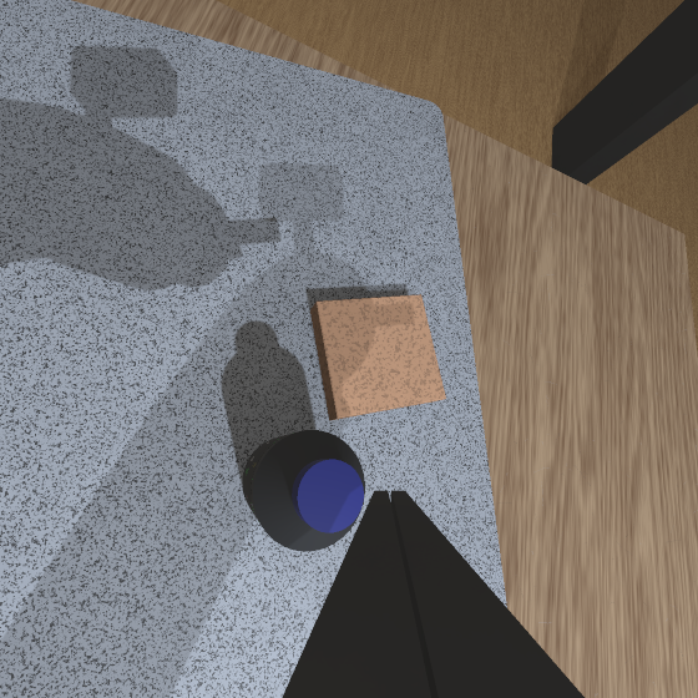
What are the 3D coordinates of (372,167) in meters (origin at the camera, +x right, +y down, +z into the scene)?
(0.023, -0.180, 0.378)

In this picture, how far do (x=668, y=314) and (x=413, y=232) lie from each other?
352mm

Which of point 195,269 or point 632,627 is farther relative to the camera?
point 632,627

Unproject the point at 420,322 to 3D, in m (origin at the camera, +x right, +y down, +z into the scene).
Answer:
(0.061, -0.023, 0.323)

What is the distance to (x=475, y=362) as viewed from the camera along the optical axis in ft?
1.181

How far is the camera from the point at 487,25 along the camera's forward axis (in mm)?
1873

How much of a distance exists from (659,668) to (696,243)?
2379 millimetres

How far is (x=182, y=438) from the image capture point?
0.865 ft

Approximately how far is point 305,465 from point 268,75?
372 millimetres

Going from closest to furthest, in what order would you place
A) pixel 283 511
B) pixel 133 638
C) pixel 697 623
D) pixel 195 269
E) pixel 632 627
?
1. pixel 283 511
2. pixel 133 638
3. pixel 195 269
4. pixel 632 627
5. pixel 697 623

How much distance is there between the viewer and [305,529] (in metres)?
0.178

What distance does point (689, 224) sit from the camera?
1.999 m

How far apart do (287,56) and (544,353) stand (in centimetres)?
39.4

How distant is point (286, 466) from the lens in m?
0.185

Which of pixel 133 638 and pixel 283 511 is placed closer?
pixel 283 511

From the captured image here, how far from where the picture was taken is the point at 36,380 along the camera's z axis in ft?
0.804

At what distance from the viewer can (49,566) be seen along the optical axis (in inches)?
8.83
